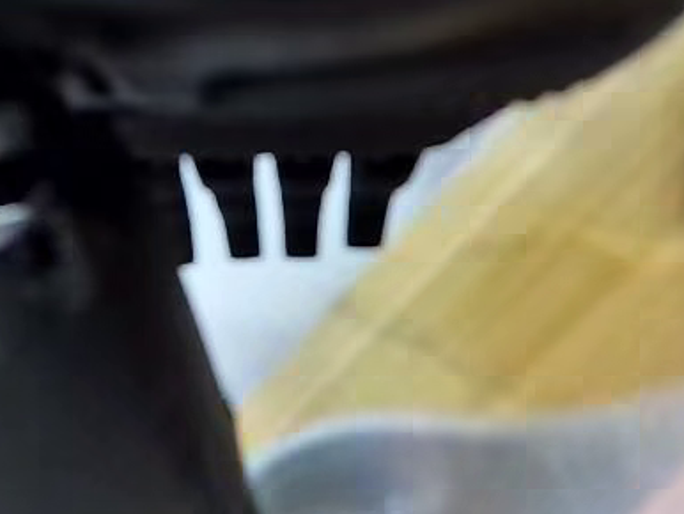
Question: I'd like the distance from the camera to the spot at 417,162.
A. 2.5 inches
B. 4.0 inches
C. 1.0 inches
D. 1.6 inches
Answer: B. 4.0 inches

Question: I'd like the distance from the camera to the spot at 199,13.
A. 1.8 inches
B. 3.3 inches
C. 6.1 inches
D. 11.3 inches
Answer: A. 1.8 inches

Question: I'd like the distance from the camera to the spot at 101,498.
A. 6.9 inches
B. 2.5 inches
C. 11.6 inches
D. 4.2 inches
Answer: B. 2.5 inches

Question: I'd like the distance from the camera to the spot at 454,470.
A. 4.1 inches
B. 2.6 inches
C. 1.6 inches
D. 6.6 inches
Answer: D. 6.6 inches

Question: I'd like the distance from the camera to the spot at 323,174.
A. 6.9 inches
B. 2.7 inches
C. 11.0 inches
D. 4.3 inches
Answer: D. 4.3 inches

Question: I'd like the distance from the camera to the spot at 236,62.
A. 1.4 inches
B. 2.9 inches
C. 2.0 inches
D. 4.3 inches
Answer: C. 2.0 inches

